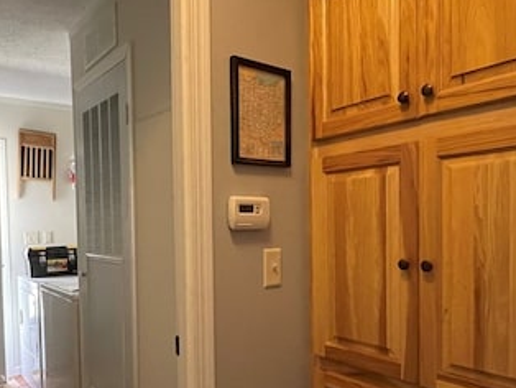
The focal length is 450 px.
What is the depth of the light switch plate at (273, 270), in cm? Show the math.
Edge pixels: (272, 247), (272, 288)
Real size ~ 13.0 cm
Apparent size = 288 - 247 = 41 px
Depth = focal length * real size / apparent size = 450 * 13.0 / 41 = 142.7 cm
